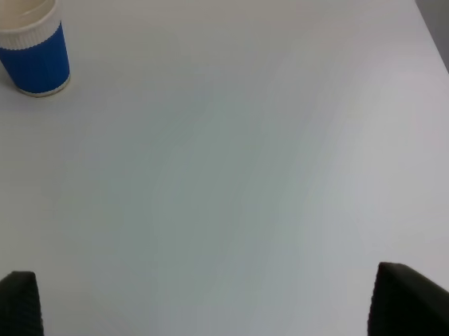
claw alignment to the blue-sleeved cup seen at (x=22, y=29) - 0.147 metres left; 0.046 metres up
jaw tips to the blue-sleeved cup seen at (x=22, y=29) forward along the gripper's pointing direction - 0.335 metres
